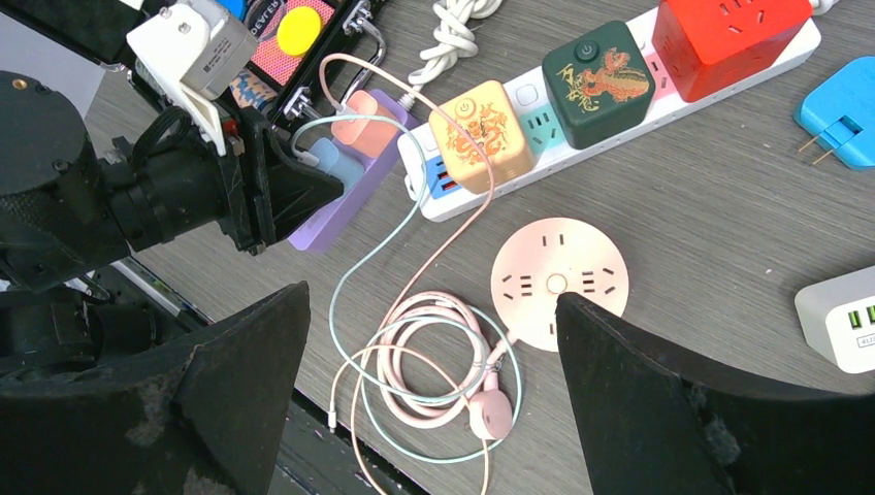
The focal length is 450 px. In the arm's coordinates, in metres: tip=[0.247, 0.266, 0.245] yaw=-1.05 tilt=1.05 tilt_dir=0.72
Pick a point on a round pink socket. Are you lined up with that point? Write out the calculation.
Round pink socket: at (558, 282)
Going straight down, the gripper lands at: (524, 305)
Gap right in the image ≈ 0.025 m
Gap up in the image ≈ 0.018 m
Image right, in the arm's axes = (cos(yaw), sin(yaw)) = (cos(-1.05), sin(-1.05)) = (0.498, -0.867)
Image up, in the arm's axes = (-sin(yaw), cos(yaw)) = (0.867, 0.498)
Move = gap right * image right + gap up * image up = 0.025 * (0.498, -0.867) + 0.018 * (0.867, 0.498) = (0.028, -0.013) m
Target = tip + move = (0.247, 0.266) + (0.028, -0.013) = (0.275, 0.253) m
Length of the move = sqrt(0.028^2 + (-0.013)^2) = 0.031 m
Lined up (within 0.02 m)? 0.031 >= 0.02, so no
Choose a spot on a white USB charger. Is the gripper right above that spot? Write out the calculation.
White USB charger: at (841, 319)
Going straight down, the gripper lands at: (524, 305)
Gap right in the image ≈ 0.190 m
Gap up in the image ≈ -0.009 m
Image right, in the arm's axes = (cos(yaw), sin(yaw)) = (cos(-1.05), sin(-1.05)) = (0.498, -0.867)
Image up, in the arm's axes = (-sin(yaw), cos(yaw)) = (0.867, 0.498)
Move = gap right * image right + gap up * image up = 0.190 * (0.498, -0.867) + (-0.009) * (0.867, 0.498) = (0.087, -0.169) m
Target = tip + move = (0.247, 0.266) + (0.087, -0.169) = (0.334, 0.097) m
Length of the move = sqrt(0.087^2 + (-0.169)^2) = 0.190 m
Lined up (within 0.02 m)? 0.190 >= 0.02, so no
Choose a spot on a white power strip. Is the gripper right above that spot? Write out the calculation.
White power strip: at (616, 133)
Going straight down, the gripper lands at: (524, 305)
Gap right in the image ≈ 0.070 m
Gap up in the image ≈ 0.122 m
Image right, in the arm's axes = (cos(yaw), sin(yaw)) = (cos(-1.05), sin(-1.05)) = (0.498, -0.867)
Image up, in the arm's axes = (-sin(yaw), cos(yaw)) = (0.867, 0.498)
Move = gap right * image right + gap up * image up = 0.070 * (0.498, -0.867) + 0.122 * (0.867, 0.498) = (0.141, 0.000) m
Target = tip + move = (0.247, 0.266) + (0.141, 0.000) = (0.388, 0.266) m
Length of the move = sqrt(0.141^2 + 0.000^2) = 0.141 m
Lined up (within 0.02 m)? 0.141 >= 0.02, so no
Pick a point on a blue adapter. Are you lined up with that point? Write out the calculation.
Blue adapter: at (841, 108)
Going straight down, the gripper lands at: (524, 305)
Gap right in the image ≈ 0.212 m
Gap up in the image ≈ 0.130 m
Image right, in the arm's axes = (cos(yaw), sin(yaw)) = (cos(-1.05), sin(-1.05)) = (0.498, -0.867)
Image up, in the arm's axes = (-sin(yaw), cos(yaw)) = (0.867, 0.498)
Move = gap right * image right + gap up * image up = 0.212 * (0.498, -0.867) + 0.130 * (0.867, 0.498) = (0.218, -0.119) m
Target = tip + move = (0.247, 0.266) + (0.218, -0.119) = (0.465, 0.147) m
Length of the move = sqrt(0.218^2 + (-0.119)^2) = 0.248 m
Lined up (within 0.02 m)? 0.248 >= 0.02, so no
